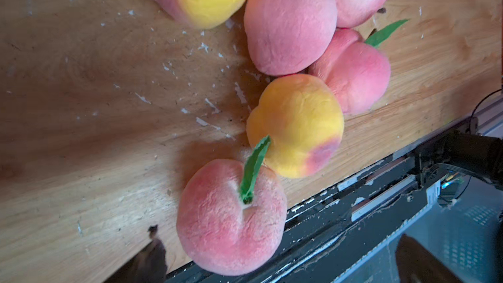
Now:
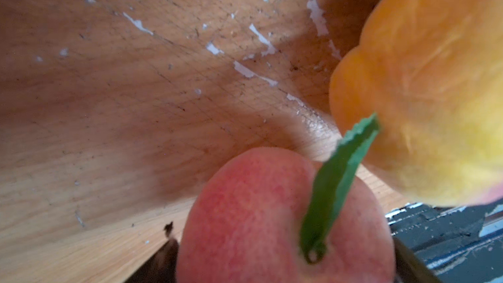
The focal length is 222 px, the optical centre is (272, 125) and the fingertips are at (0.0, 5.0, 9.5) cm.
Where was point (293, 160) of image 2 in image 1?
[234, 162]
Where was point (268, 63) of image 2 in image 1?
[215, 117]
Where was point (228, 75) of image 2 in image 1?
[192, 124]
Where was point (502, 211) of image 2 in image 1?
[360, 201]
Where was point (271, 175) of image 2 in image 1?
[224, 168]
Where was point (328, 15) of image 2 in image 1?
[246, 93]
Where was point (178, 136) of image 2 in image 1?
[159, 162]
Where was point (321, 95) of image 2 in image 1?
[244, 134]
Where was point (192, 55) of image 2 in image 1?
[172, 114]
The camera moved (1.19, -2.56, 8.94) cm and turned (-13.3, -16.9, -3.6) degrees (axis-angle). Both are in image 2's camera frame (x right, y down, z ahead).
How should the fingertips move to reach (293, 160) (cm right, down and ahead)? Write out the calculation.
Match in image 1: (234, 162)
Lens distortion: small
Without the rotation = (234, 162) rotated by (13.3, 16.9, 3.6) degrees = (300, 109)
Disparity in y = 109 − 160 = -51 px
Pixels from centre = 109 − 125 = -16 px
Depth = (focal length × move down − pixels from centre × move ahead) / disparity = (222 × (-2.56) − (-16) × 8.94) / (-51) = (-568.32 − (-143.04)) / (-51) = -425.28 / (-51) = 8.3 cm
Right of the camera = (x − centre x) × depth / focal length = (293 − 272) × 8.3 / 222 = 0.8 cm
Down from the camera = (y − centre y) × depth / focal length = (160 − 125) × 8.3 / 222 = 1.3 cm
From the fingertips = (right, down, depth) − fingertips = (0.8, 1.3, 8.3) − (0.0, 5.0, 9.5) = (0.8, -3.7, -1.2) cm
Between the fingers? no
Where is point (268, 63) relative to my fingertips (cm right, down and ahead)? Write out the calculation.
Match in image 1: (215, 117)
Lens distortion: small
Without the rotation = (215, 117) rotated by (13.3, 16.9, 3.6) degrees = (283, 63)
Disparity in x = 283 − 268 = 15 px
Pixels from centre = 283 − 272 = 11 px
Depth = (focal length × move right − pixels from centre × move ahead) / disparity = (222 × 1.19 − 11 × 8.94) / 15 = (264.18 − 98.34) / 15 = 165.84 / 15 = 11.1 cm
Right of the camera ≈ -0.2 cm
Down from the camera ≈ -2.9 cm
From the fingertips = (right, down, depth) − fingertips = (-0.2, -2.9, 11.1) − (0.0, 5.0, 9.5) = (-0.2, -7.9, 1.6) cm
Between the fingers? no
